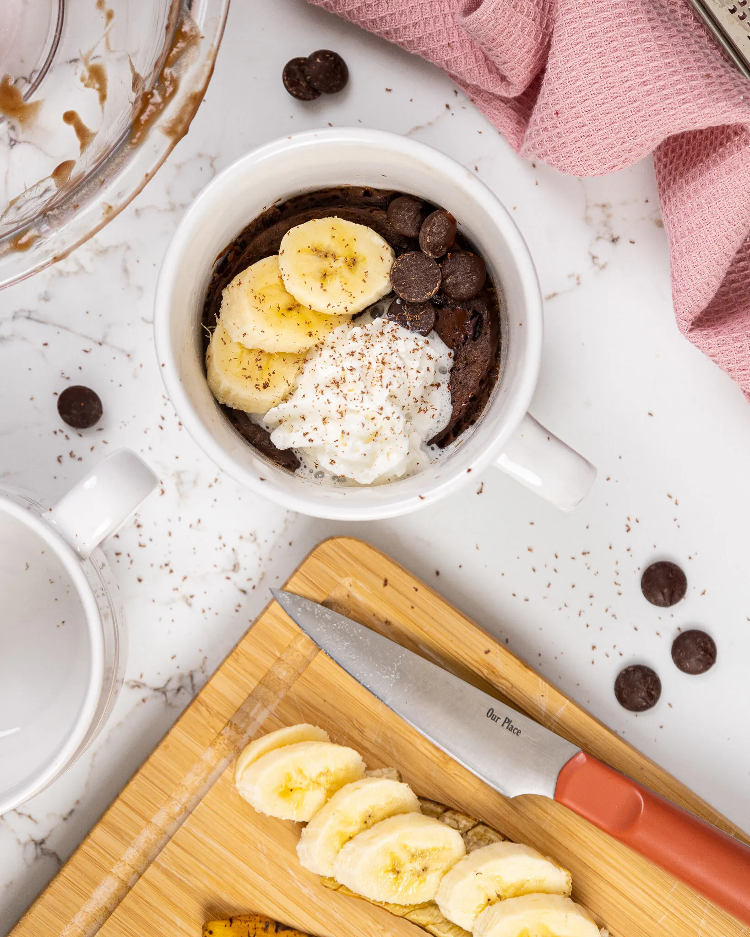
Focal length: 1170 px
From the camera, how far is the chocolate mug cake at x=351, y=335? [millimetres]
305

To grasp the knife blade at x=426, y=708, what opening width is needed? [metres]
0.019

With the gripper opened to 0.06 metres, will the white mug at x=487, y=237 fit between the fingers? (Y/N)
N

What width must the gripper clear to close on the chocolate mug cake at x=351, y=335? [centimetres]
7.9

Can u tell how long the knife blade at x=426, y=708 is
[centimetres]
9.8

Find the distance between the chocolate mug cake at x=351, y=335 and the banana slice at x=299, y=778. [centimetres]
12.6

